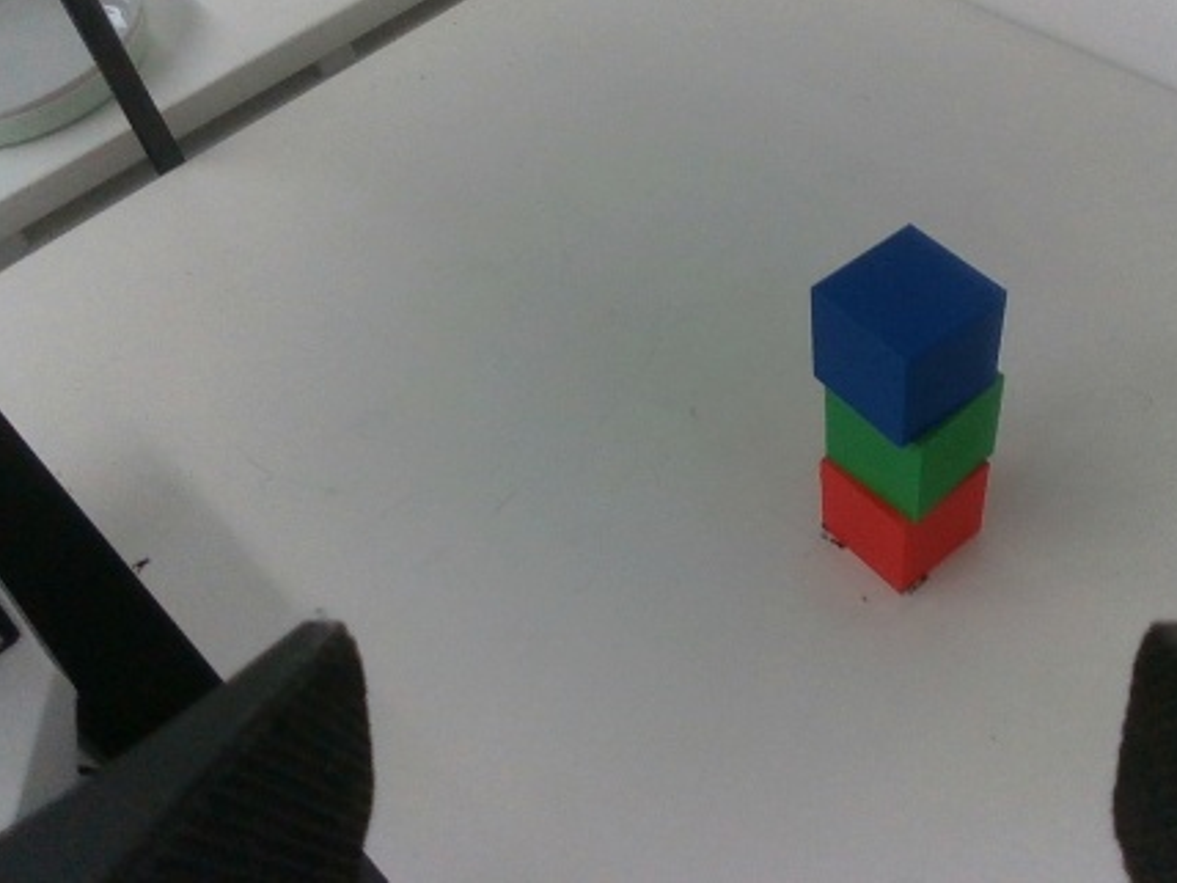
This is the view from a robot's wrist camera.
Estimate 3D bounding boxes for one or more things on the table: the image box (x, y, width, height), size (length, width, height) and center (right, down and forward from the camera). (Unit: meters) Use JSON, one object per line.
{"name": "red cube", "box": [820, 459, 170, 132], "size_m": [0.067, 0.035, 0.051], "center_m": [0.133, 0.039, 0.516]}

